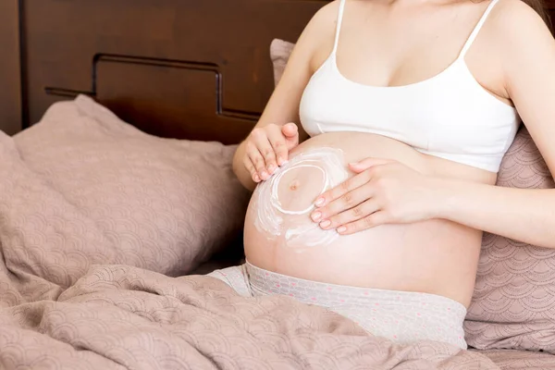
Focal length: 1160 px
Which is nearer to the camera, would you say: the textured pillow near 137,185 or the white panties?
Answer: The white panties is in front.
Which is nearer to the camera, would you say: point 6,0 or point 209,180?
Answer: Point 209,180 is in front.
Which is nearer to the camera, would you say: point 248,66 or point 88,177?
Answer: Point 88,177 is in front.
